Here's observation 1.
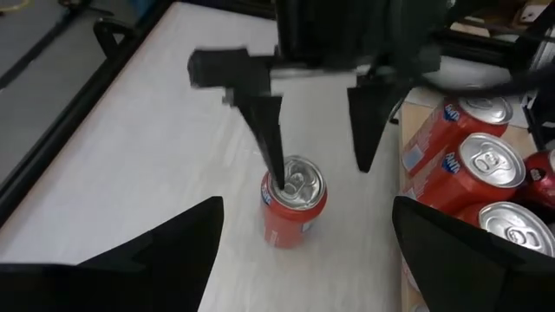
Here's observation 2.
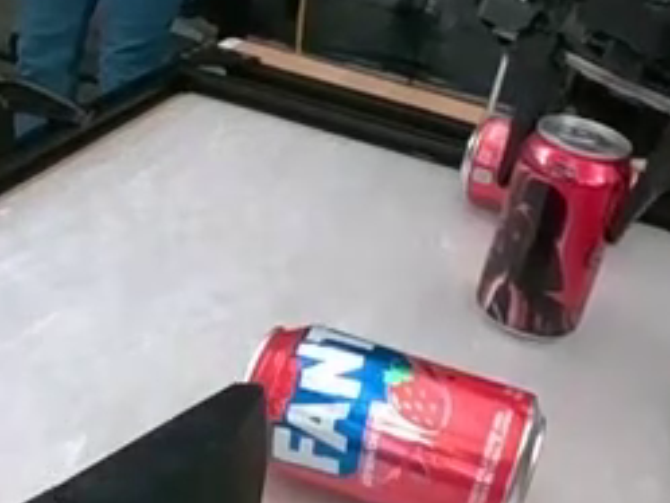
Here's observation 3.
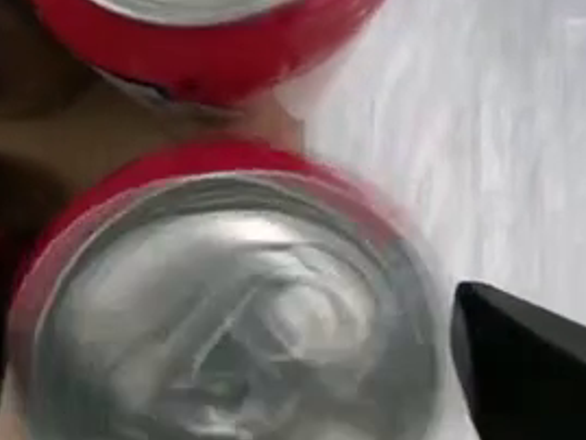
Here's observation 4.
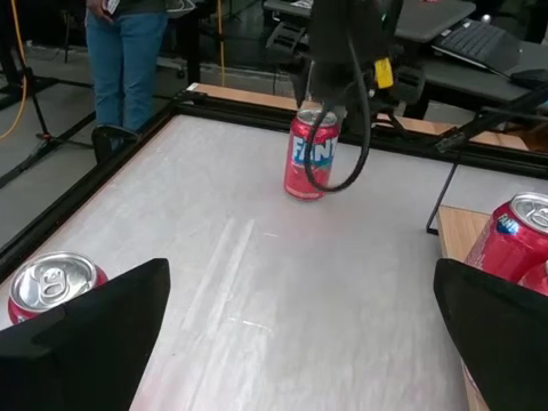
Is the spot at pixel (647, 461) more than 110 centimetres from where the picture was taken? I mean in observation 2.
no
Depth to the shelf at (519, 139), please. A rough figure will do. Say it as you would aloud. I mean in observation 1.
forty-two centimetres
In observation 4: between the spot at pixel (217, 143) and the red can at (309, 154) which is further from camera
the spot at pixel (217, 143)
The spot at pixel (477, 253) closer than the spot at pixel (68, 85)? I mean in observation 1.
yes
